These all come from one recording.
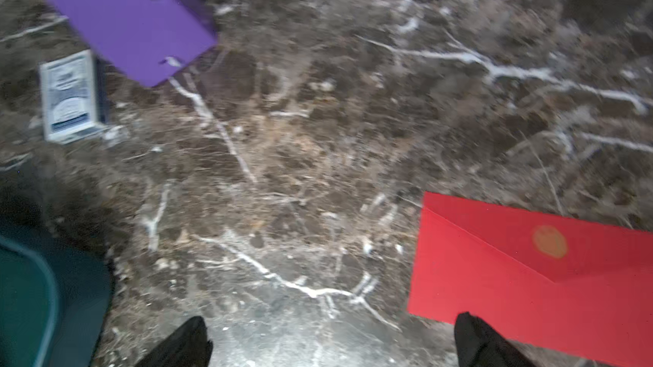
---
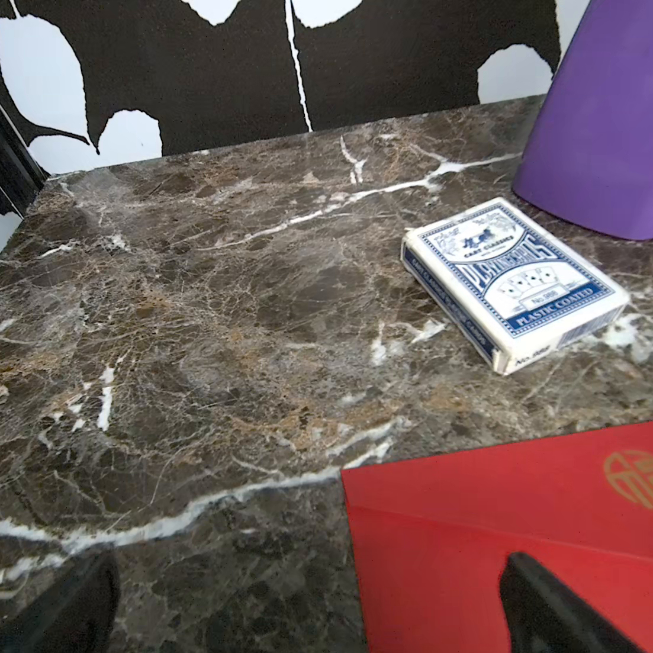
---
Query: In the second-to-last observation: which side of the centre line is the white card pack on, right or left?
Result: left
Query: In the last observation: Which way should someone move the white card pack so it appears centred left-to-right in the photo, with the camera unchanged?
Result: left
